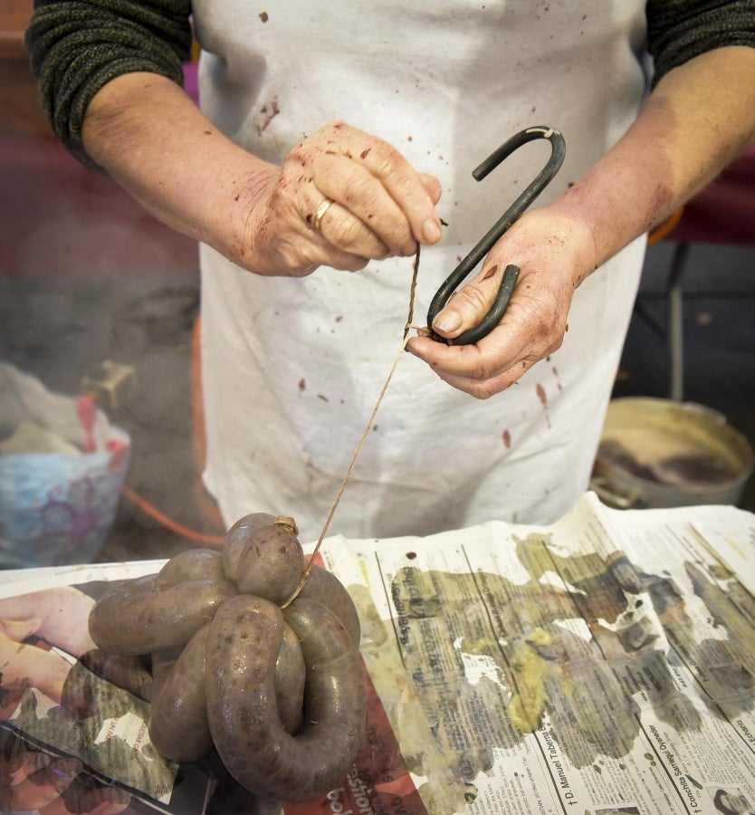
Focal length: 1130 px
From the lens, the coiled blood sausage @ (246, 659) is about 908 mm away.
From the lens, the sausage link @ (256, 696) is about 903 mm away.
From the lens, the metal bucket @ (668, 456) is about 2016 mm away.
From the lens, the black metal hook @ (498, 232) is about 995 mm away.
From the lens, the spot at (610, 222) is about 1041 mm away.
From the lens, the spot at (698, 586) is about 1168 mm away.
